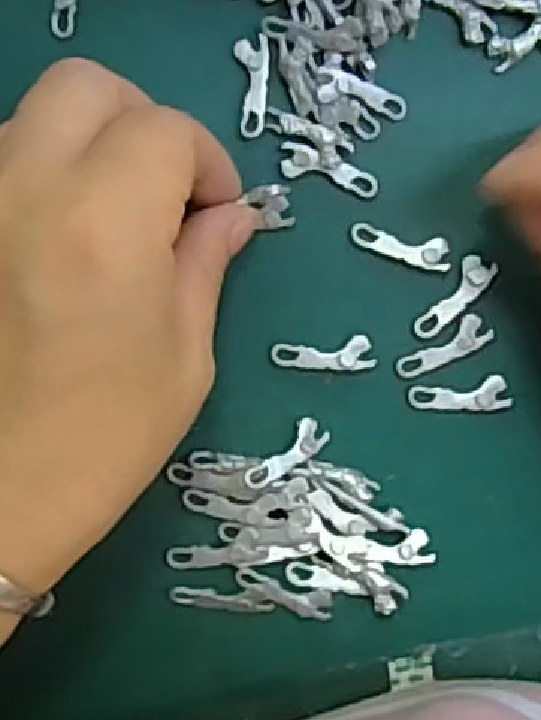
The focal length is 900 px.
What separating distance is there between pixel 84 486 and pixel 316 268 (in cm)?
9.8

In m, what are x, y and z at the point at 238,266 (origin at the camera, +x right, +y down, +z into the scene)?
(-0.009, -0.026, 0.251)

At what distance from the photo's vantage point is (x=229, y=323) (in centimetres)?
25.2

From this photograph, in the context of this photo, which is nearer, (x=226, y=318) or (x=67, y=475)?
(x=67, y=475)

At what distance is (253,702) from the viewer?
0.864ft

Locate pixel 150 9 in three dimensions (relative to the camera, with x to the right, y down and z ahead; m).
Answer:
(-0.034, -0.098, 0.244)

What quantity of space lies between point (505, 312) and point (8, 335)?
0.142m

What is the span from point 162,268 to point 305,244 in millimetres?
72

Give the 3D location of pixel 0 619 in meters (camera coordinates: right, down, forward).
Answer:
(-0.057, 0.054, 0.191)

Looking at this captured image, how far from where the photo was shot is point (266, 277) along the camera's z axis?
0.825 feet

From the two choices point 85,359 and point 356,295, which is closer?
point 85,359

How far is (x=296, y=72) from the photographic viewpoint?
0.241 m

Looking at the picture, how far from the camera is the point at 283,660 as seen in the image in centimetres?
26.2

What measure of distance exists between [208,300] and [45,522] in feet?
0.221

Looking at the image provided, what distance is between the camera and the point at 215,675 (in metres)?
0.262

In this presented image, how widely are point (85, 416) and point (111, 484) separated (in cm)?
1.7

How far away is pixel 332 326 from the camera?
0.254m

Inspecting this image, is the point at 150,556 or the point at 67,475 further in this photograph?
the point at 150,556

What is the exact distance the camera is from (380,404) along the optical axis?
257mm

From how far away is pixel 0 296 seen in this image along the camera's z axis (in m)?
0.180
